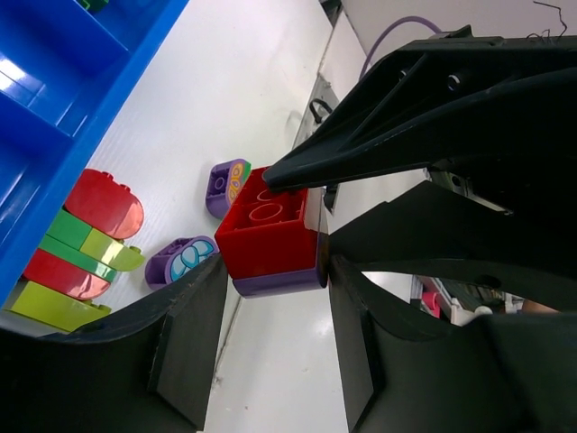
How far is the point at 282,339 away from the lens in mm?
442

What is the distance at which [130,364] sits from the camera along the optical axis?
61mm

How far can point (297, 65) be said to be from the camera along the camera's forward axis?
0.545 metres

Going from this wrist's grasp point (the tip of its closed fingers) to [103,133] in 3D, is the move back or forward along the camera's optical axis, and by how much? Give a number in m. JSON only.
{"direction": "forward", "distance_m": 0.060}

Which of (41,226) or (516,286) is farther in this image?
(41,226)

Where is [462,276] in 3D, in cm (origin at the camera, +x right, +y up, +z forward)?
(6.7, -2.3, 13.7)

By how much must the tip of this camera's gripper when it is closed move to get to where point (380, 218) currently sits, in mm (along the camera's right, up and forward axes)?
(49, 18, 21)

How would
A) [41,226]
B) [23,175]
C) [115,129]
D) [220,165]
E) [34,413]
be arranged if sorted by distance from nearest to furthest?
[34,413]
[41,226]
[23,175]
[115,129]
[220,165]

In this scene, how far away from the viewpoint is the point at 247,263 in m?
0.124

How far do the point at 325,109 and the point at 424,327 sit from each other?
0.531 metres

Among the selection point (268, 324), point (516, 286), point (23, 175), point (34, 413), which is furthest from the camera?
point (268, 324)

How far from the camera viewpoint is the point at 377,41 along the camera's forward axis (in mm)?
724

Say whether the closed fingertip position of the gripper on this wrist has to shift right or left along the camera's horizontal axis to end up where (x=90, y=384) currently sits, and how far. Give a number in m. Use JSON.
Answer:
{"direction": "left", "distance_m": 0.024}

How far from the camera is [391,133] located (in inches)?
4.46

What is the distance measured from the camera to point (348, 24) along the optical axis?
0.707 m

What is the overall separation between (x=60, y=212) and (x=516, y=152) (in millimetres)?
257

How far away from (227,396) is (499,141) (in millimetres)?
359

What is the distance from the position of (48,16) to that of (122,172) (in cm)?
11.9

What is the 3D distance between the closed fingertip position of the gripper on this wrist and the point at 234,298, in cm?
25.8

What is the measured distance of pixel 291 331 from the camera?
45.7 cm

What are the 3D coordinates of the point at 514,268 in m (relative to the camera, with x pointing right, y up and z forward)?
(0.077, -0.018, 0.122)

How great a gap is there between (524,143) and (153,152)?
30.8cm

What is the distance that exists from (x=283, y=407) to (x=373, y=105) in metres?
0.396

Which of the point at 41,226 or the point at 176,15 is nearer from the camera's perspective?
the point at 41,226

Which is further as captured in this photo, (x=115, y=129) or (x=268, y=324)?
(x=268, y=324)

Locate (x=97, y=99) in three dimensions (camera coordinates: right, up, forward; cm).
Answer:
(-12.3, 7.5, 22.3)

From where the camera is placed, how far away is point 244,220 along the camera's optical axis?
0.443 ft
